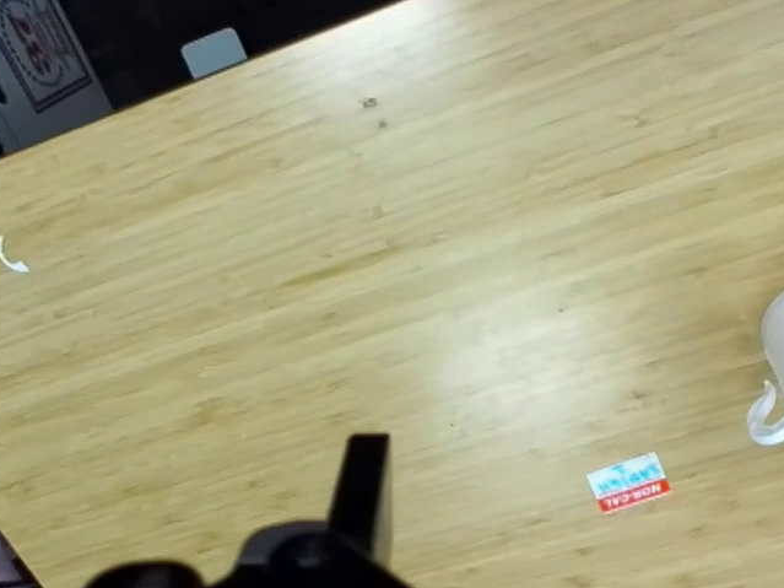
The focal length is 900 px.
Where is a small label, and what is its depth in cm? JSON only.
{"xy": [627, 484], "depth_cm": 64.4}
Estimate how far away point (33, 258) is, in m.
0.57
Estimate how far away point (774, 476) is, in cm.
63.6
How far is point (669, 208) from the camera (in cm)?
54.3
